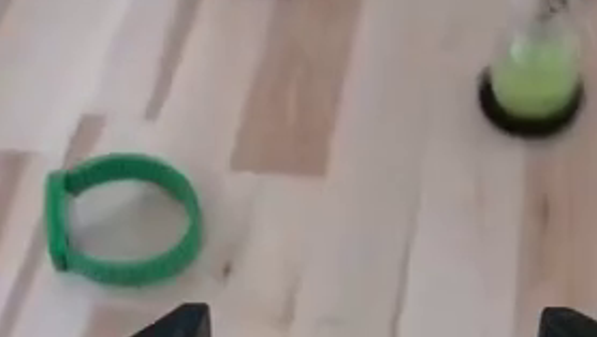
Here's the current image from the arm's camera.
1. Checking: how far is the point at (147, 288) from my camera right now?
306mm.
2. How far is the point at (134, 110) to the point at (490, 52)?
180mm.
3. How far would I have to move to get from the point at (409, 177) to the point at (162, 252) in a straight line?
115mm.
